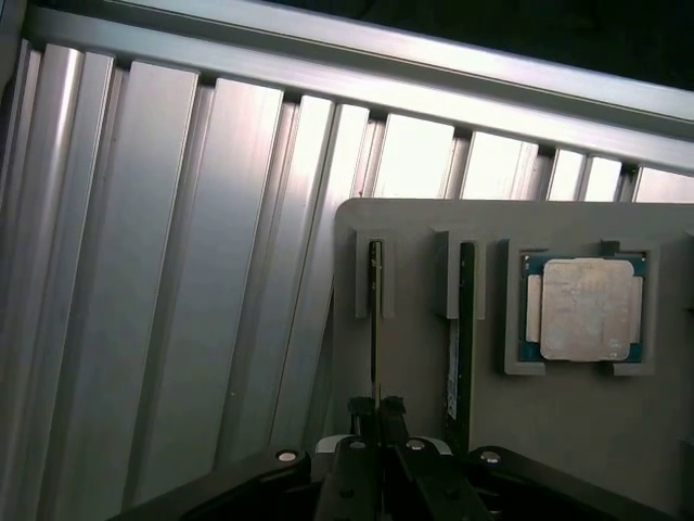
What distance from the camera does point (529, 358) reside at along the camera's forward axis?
18.1cm

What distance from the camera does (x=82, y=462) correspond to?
200 mm

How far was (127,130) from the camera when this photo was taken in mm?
194

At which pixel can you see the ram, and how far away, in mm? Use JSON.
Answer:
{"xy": [374, 315], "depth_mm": 168}

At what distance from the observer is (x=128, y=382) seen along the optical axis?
7.81 inches

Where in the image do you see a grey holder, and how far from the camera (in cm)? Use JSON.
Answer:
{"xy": [419, 359], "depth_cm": 19.1}

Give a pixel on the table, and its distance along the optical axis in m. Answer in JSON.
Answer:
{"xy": [163, 270], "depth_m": 0.197}

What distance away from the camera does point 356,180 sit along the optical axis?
0.196m

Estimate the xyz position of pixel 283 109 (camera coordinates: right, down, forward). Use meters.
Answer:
(-0.029, -0.073, 0.197)

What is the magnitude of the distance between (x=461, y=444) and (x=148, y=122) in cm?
19.6

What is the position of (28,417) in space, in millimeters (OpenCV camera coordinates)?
(-150, 72, 200)

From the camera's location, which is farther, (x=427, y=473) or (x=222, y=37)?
(x=222, y=37)

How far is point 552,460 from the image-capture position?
19.4 cm

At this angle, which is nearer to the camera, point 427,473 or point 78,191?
point 427,473

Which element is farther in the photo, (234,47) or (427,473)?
(234,47)

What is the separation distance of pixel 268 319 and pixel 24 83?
0.157 meters

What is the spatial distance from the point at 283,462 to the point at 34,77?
21.0cm

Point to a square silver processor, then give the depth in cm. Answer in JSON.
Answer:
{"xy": [586, 310], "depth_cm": 17.7}

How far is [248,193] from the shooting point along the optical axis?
19.6cm

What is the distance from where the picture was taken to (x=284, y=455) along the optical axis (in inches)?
3.93

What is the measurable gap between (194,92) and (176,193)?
47mm
